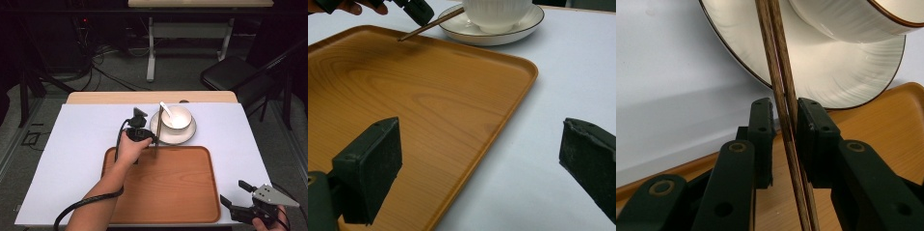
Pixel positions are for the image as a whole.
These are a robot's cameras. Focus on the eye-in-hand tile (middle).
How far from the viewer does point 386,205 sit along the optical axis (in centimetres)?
15.9

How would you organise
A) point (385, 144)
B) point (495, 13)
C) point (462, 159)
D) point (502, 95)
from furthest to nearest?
1. point (495, 13)
2. point (502, 95)
3. point (462, 159)
4. point (385, 144)

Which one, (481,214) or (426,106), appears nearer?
(481,214)

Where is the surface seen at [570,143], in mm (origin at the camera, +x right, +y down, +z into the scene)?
(47, 12, 91)

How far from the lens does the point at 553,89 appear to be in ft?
0.811

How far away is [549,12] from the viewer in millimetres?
433

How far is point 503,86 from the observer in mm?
255

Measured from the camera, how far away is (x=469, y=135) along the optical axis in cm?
20.2

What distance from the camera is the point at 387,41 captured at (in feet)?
1.233

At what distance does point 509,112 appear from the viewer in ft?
0.682

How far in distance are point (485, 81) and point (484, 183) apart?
0.139 m

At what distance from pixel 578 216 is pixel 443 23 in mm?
345

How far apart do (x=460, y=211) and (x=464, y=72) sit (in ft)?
0.601

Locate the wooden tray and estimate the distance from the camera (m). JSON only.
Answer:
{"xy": [403, 96], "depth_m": 0.255}

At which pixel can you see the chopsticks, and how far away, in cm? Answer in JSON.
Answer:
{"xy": [426, 27], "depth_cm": 33.3}

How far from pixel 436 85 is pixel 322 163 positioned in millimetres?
147

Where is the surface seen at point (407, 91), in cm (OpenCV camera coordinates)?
(-6.8, -2.9, 26.1)

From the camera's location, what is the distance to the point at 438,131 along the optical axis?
0.210 metres

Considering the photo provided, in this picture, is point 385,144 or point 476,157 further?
point 476,157
